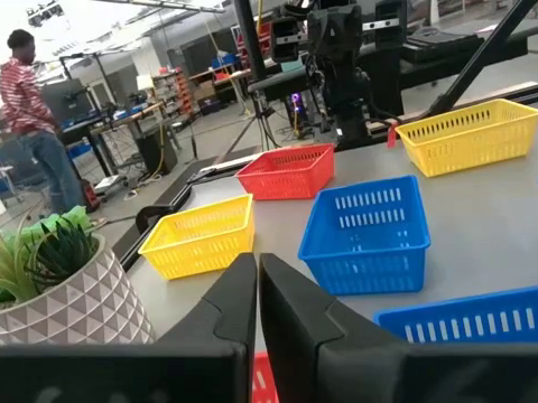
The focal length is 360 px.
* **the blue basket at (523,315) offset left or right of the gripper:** right 210 mm
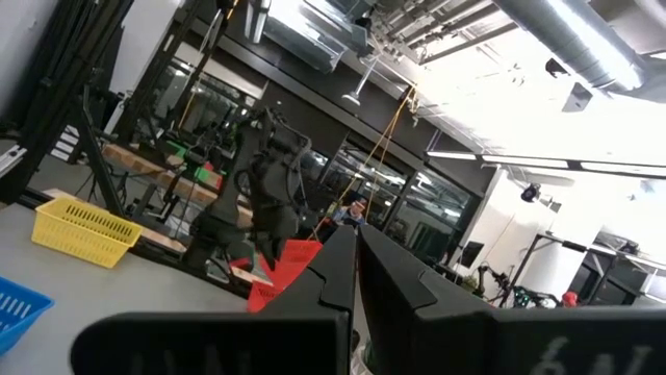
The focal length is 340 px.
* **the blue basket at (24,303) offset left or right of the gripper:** left 329 mm
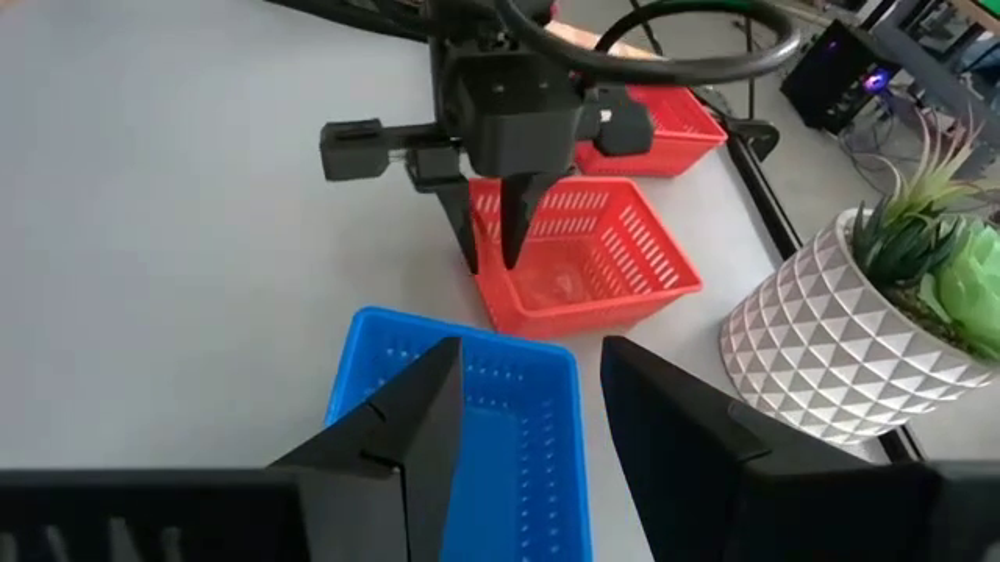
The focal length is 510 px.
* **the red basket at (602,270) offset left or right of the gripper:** right 72 mm
